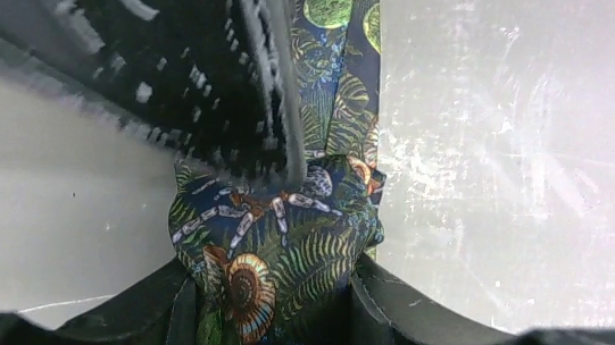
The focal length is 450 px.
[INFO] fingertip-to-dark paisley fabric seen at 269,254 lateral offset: Left 0.1 centimetres.
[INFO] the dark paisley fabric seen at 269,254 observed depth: 9.6 centimetres.
